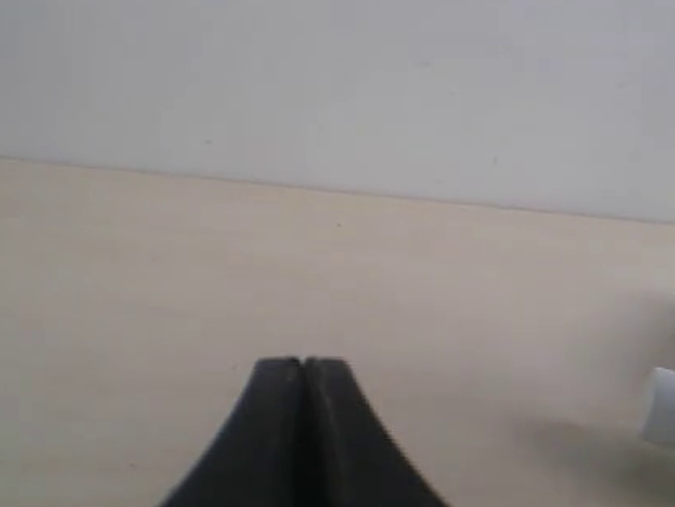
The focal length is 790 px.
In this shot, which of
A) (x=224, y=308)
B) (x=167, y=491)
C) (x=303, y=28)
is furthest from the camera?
(x=303, y=28)

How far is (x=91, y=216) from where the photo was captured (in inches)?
24.37

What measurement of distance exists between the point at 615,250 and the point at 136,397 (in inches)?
17.21

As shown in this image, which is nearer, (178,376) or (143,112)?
(178,376)

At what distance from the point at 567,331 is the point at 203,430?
0.272 meters

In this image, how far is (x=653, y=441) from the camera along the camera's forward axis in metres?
0.435

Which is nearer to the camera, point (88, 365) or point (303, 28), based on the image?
point (88, 365)

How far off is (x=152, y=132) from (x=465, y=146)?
27.9 centimetres

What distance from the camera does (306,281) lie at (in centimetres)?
57.4

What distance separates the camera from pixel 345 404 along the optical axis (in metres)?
0.102

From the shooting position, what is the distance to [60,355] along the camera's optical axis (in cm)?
46.2

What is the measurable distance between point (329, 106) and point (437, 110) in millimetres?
96

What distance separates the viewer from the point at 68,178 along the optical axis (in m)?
0.673

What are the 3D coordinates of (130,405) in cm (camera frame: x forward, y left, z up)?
(43.4, 11.2, -8.2)

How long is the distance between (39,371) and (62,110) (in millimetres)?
304

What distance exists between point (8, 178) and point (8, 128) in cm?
5.3

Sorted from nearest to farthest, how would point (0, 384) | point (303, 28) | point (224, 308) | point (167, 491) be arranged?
point (167, 491) → point (0, 384) → point (224, 308) → point (303, 28)

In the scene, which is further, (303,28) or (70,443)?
(303,28)

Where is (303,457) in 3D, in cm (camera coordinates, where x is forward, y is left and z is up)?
(10.1, 0.4, -2.5)

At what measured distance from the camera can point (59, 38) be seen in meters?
0.641

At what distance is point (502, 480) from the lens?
424 millimetres

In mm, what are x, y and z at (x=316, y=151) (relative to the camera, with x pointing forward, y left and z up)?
(712, 19, 92)

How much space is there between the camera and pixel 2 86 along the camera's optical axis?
0.660 m
